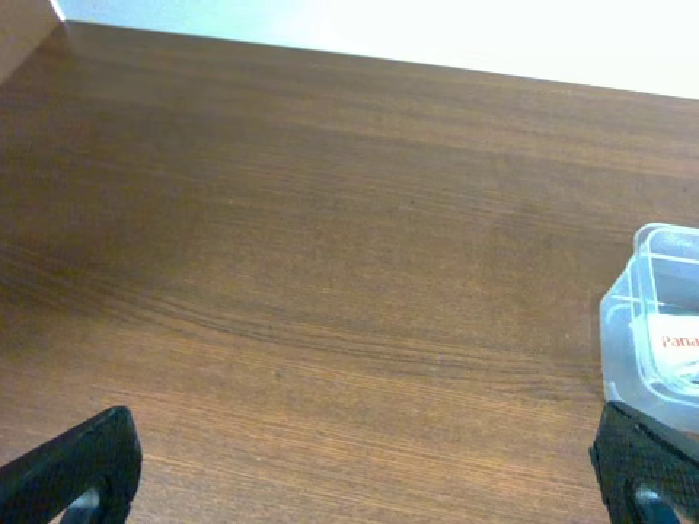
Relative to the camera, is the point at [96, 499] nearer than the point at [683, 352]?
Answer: Yes
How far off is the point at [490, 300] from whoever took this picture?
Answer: Roughly 16.8in
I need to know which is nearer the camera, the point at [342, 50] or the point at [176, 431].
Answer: The point at [176, 431]
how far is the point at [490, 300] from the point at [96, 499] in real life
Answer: Roughly 15.1in
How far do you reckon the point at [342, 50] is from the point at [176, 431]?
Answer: Roughly 19.8in
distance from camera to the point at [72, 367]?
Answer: Roughly 15.6in
